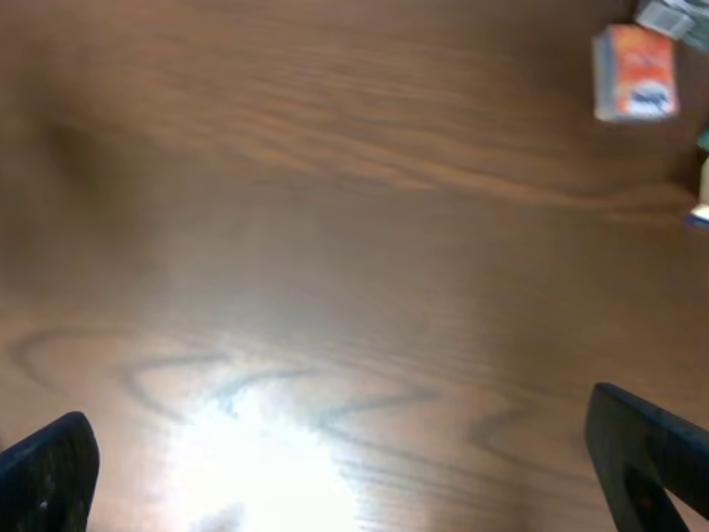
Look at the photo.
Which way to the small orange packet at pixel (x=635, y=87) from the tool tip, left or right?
Right.
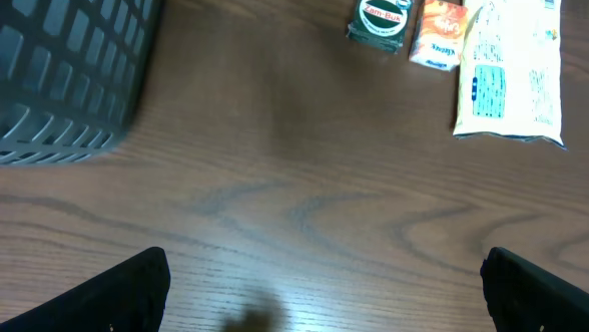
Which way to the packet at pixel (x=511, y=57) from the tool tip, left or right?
Right.
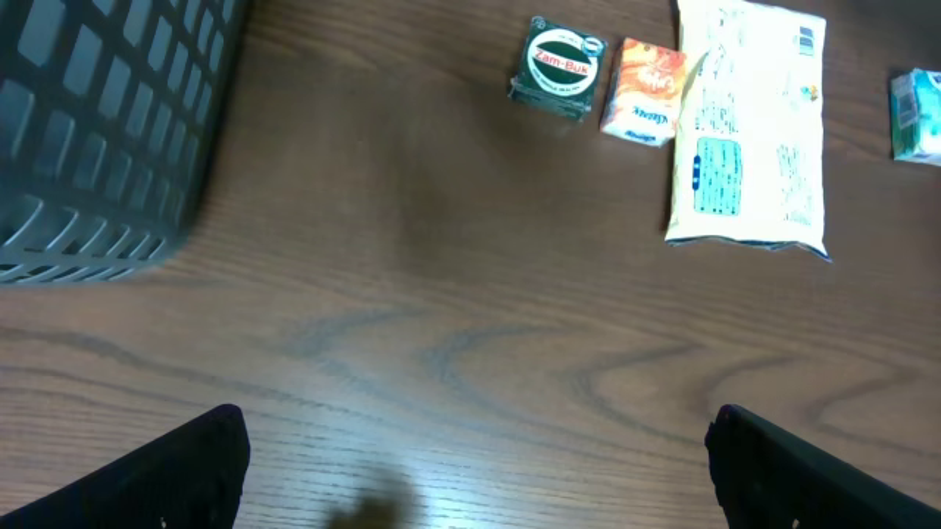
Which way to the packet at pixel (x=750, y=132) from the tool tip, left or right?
Right.
